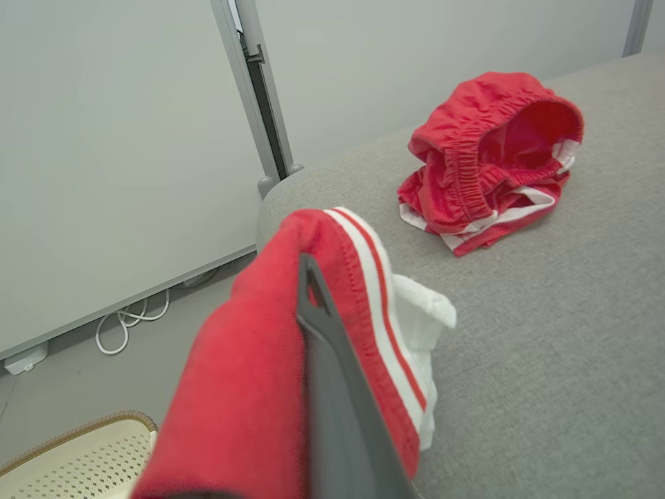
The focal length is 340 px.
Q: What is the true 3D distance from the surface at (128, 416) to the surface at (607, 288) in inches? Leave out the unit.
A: 21.4
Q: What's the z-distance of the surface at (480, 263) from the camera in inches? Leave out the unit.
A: 10.7
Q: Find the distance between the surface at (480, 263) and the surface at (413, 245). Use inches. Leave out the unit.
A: 2.1
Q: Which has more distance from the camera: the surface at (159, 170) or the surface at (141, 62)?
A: surface at (159, 170)
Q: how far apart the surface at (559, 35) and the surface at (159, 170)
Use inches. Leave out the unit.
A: 40.2
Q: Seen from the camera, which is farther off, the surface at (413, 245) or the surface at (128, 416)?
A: surface at (128, 416)
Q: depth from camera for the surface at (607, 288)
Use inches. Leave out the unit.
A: 9.3
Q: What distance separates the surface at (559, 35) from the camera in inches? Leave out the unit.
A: 34.7
